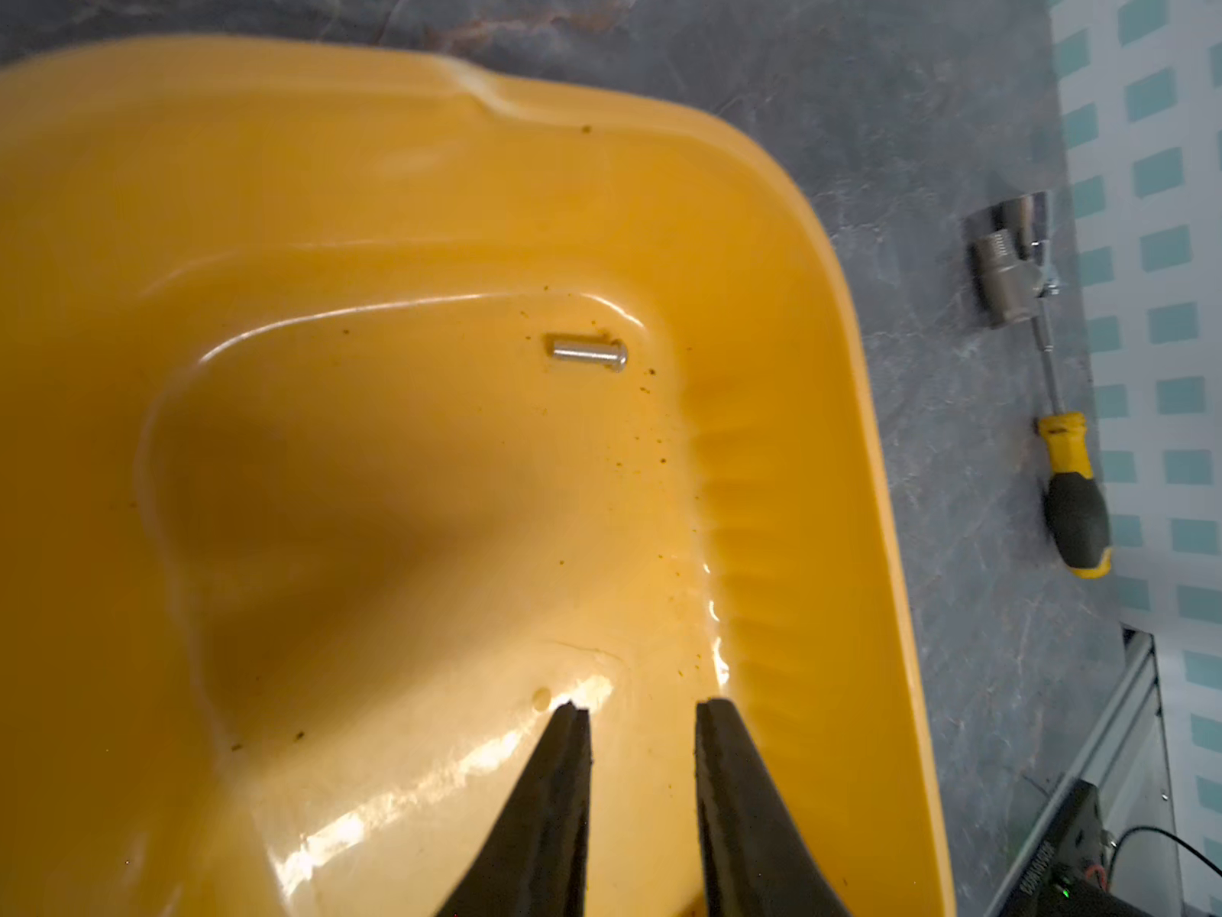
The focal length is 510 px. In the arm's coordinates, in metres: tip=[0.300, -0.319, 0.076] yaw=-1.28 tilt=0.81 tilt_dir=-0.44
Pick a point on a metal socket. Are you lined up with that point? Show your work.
Metal socket: pixel (1007, 270)
Going straight down, the gripper lands at: (634, 735)
Offset right in the image ~ 0.292 m
Offset up in the image ~ 0.167 m
Image right, in the arm's axes = (cos(yaw), sin(yaw)) = (cos(-1.28), sin(-1.28)) = (0.287, -0.958)
Image up, in the arm's axes = (-sin(yaw), cos(yaw)) = (0.958, 0.287)
Move = offset right * image right + offset up * image up = 0.292 * (0.287, -0.958) + 0.167 * (0.958, 0.287) = (0.244, -0.232) m
Target = tip + move = (0.300, -0.319) + (0.244, -0.232) = (0.544, -0.551) m
Distance to move = sqrt(0.244**2 + (-0.232)**2) = 0.337 m
Lined up (within 0.02 m)? 0.337 >= 0.02, so no
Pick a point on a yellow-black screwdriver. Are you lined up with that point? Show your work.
Yellow-black screwdriver: pixel (1073, 491)
Going straight down, the gripper lands at: (634, 735)
Offset right in the image ~ 0.383 m
Offset up in the image ~ 0.046 m
Image right, in the arm's axes = (cos(yaw), sin(yaw)) = (cos(-1.28), sin(-1.28)) = (0.287, -0.958)
Image up, in the arm's axes = (-sin(yaw), cos(yaw)) = (0.958, 0.287)
Move = offset right * image right + offset up * image up = 0.383 * (0.287, -0.958) + 0.046 * (0.958, 0.287) = (0.154, -0.354) m
Target = tip + move = (0.300, -0.319) + (0.154, -0.354) = (0.454, -0.673) m
Distance to move = sqrt(0.154**2 + (-0.354)**2) = 0.386 m
Lined up (within 0.02 m)? 0.386 >= 0.02, so no
